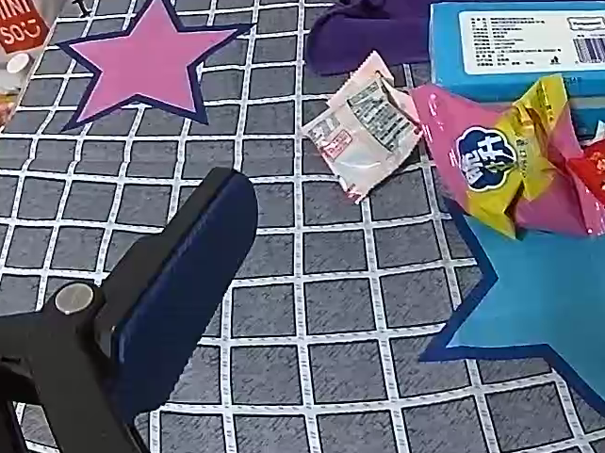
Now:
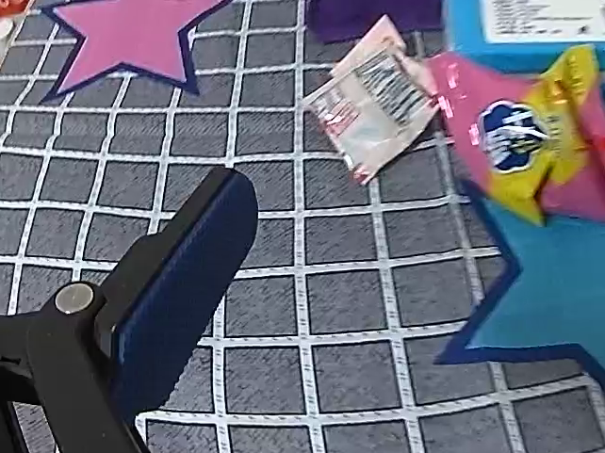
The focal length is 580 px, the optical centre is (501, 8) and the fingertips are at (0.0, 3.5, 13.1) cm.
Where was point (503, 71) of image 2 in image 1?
[479, 100]
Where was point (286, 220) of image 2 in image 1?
[286, 235]
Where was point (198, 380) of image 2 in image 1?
[206, 376]
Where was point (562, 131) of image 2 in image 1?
[530, 153]
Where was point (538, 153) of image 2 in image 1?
[509, 174]
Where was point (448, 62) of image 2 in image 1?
[428, 93]
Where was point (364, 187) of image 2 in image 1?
[356, 206]
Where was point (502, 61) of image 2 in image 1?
[480, 91]
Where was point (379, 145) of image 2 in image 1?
[370, 168]
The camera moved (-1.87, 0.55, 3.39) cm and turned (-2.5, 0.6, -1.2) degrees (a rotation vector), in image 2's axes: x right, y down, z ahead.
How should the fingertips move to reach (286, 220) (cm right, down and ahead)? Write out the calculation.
Match in image 1: (286, 235)
Lens distortion: too large to triangulate
Depth ≈ 28.1 cm
Right of the camera ≈ -11.5 cm
Down from the camera ≈ 11.4 cm
Offset = (right, down, depth) - fingertips = (-11.5, 11.4, 28.1) - (0.0, 3.5, 13.1) = (-11.5, 7.9, 15.0) cm
Is that point where the fingertips would close? no
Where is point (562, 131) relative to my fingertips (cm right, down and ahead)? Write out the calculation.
Match in image 1: (530, 153)
Lens distortion: small
With the camera's turn undone = (530, 153) rotated by (2.5, -0.6, 1.2) degrees = (521, 127)
Shift in x = 521 - 562 = -41 px
Pixels from centre = 521 - 501 = 20 px
Depth = (focal length * move right - pixels from centre * move ahead) / shift = (580 * (-1.87) - 20 * 3.39) / (-41) = (-1084.6 - 67.8) / (-41) = -1152.4 / (-41) = 28.1 cm
Right of the camera = (x - centre x) * depth / focal length = (562 - 501) * 28.1 / 580 = 3.0 cm
Down from the camera = (y - centre y) * depth / focal length = (131 - 8) * 28.1 / 580 = 6.0 cm
Offset = (right, down, depth) - fingertips = (3.0, 6.0, 28.1) - (0.0, 3.5, 13.1) = (3.0, 2.5, 15.0) cm
Is that point where the fingertips would close? no
